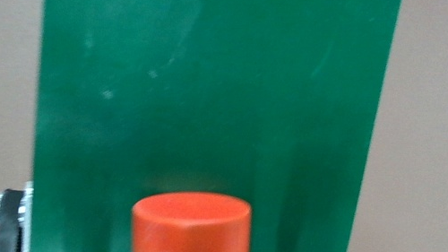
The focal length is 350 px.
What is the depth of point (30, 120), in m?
0.210
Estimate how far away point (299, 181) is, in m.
0.158
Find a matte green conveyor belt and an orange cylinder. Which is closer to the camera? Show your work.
Matte green conveyor belt: at (221, 74), depth ~ 14.7 cm
Orange cylinder: at (192, 236), depth ~ 11.2 cm
Comparison: 11.2 < 14.7
Closer: orange cylinder
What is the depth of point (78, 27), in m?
0.138
